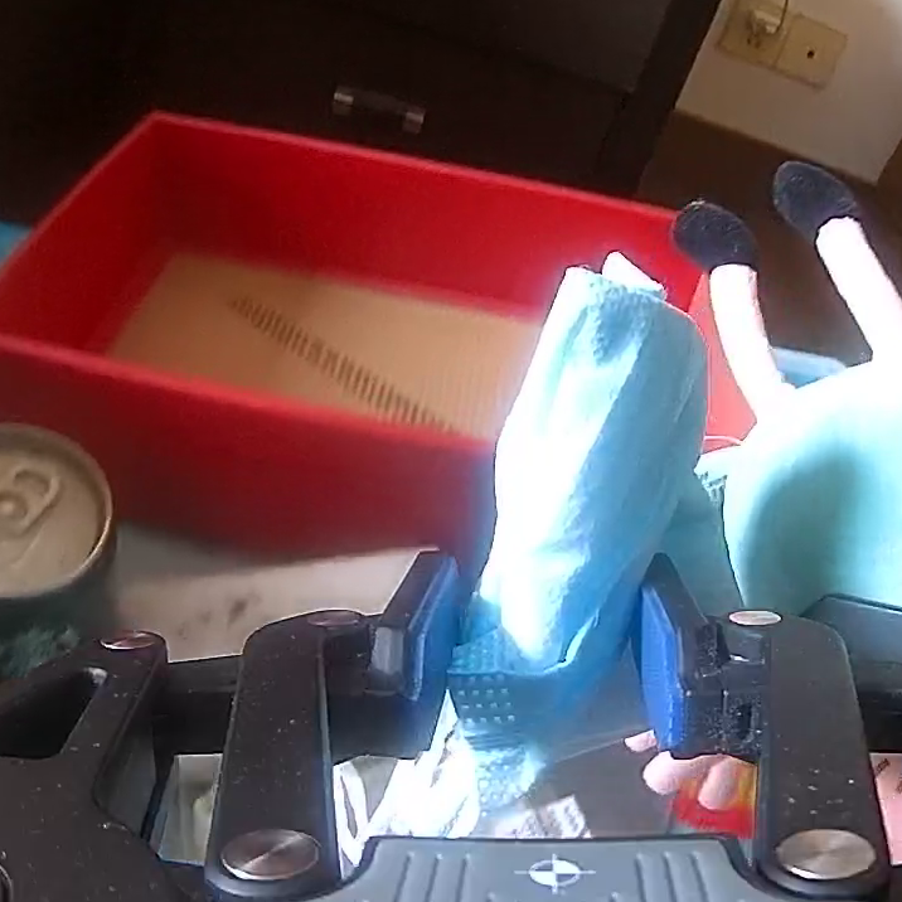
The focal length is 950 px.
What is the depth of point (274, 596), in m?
0.26
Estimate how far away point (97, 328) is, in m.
0.38
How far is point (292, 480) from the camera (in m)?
0.29
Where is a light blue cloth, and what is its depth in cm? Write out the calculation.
Pixel: (601, 439)
Opposite edges: (495, 510), (644, 567)
Size in pixels = √((644 − 495)² + (567 − 510)²) = 160 px
Real size ≈ 2.2 cm
Distance from the camera = focal length × real size / size in pixels = 950 × 2.2 / 160 = 13.1 cm
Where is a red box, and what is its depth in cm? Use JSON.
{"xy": [257, 473], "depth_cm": 28.9}
